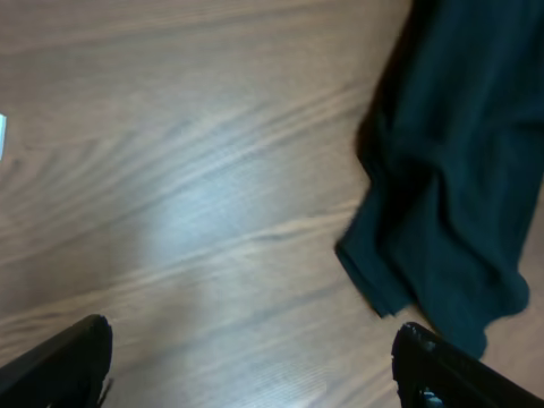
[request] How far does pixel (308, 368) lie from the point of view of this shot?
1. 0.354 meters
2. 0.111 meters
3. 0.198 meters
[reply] 1
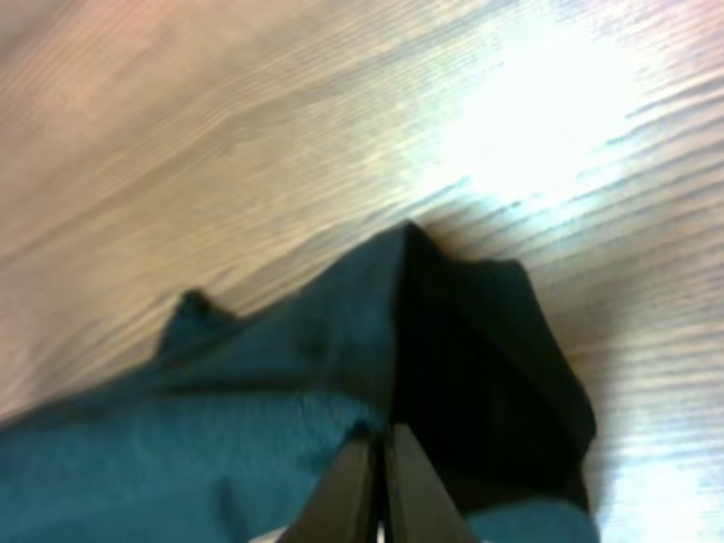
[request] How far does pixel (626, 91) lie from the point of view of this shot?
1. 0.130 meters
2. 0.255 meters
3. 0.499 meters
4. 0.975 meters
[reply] 2
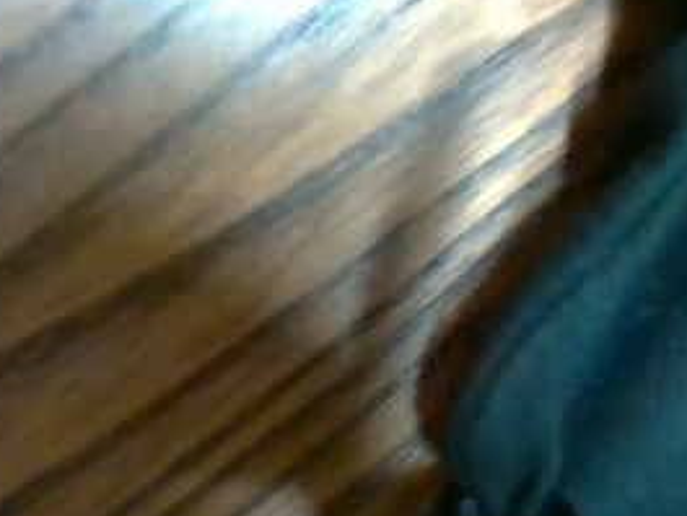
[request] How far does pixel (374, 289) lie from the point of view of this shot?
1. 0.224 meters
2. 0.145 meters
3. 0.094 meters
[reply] 3
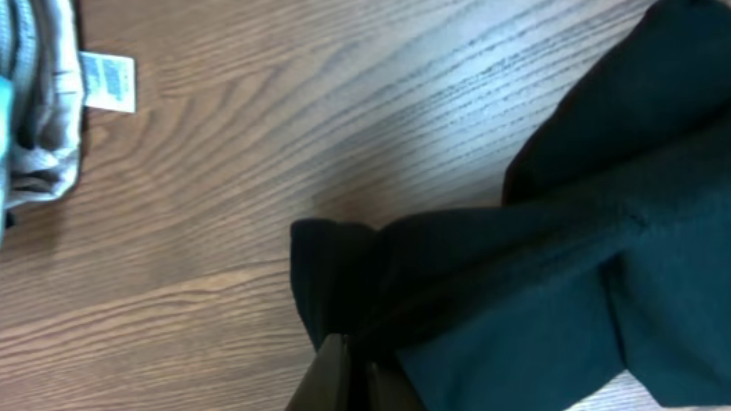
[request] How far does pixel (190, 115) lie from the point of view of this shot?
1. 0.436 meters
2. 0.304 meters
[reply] 2
